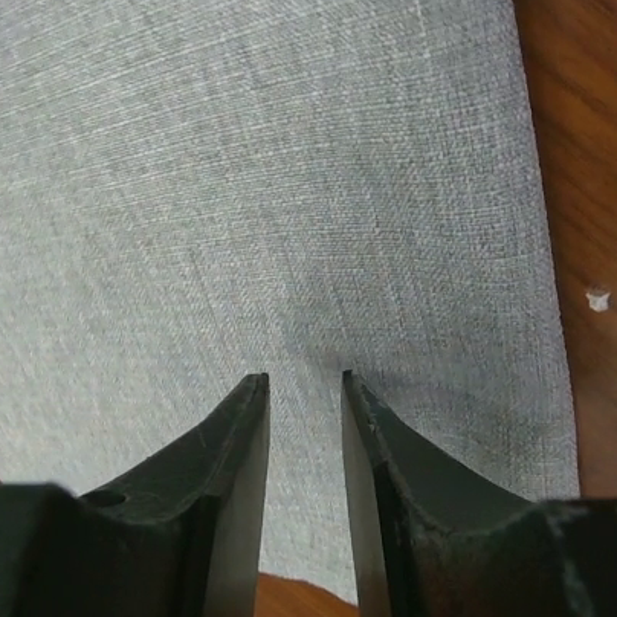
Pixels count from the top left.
Question: If the gripper moves 6 cm in the direction it points, is it still short of the cloth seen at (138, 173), or not?
Answer: No

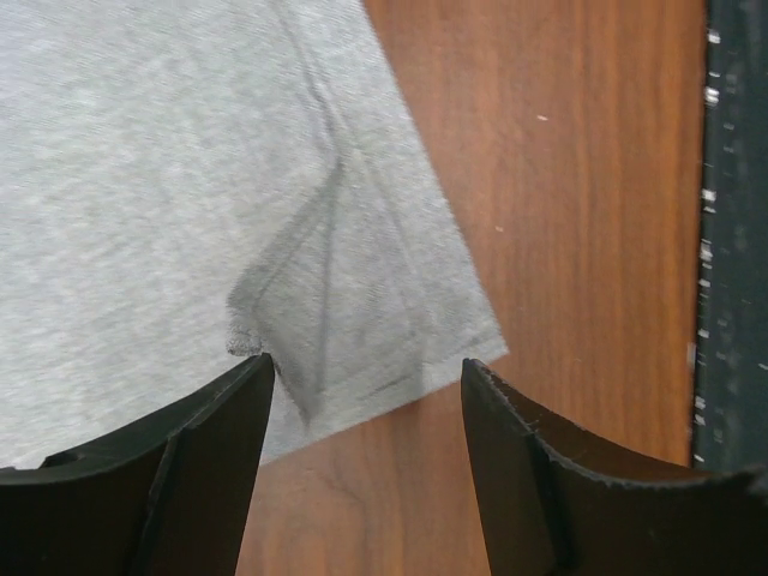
Question: If the gripper moves 3 cm in the direction it points, is it still short of the cloth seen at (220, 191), or not?
Answer: Yes

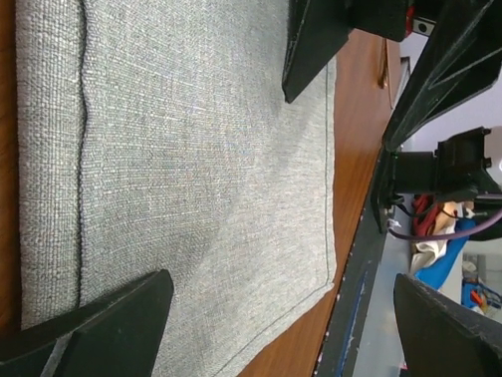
Question: If the gripper moves 5 cm in the direction it points, is it still short of the cloth seen at (167, 158), or not?
Answer: No

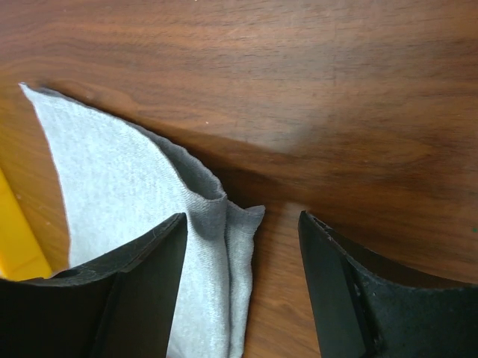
Question: If the gripper moves 20 cm in the direction it points, is it still short of the cloth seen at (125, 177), or not?
Answer: No

